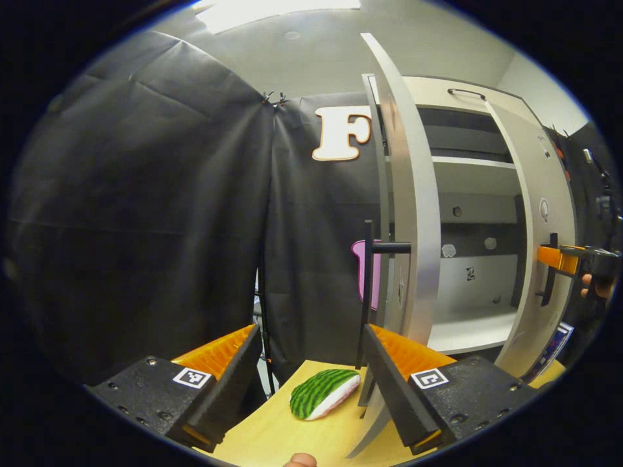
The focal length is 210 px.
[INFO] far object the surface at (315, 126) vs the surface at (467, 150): The surface at (315, 126).
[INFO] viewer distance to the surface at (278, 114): 30 inches.
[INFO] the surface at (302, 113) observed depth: 29 inches.
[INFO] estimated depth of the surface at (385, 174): 13 inches.
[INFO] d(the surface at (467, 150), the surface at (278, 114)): 31 inches.
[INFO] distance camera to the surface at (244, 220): 23 inches.
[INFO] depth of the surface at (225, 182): 20 inches.
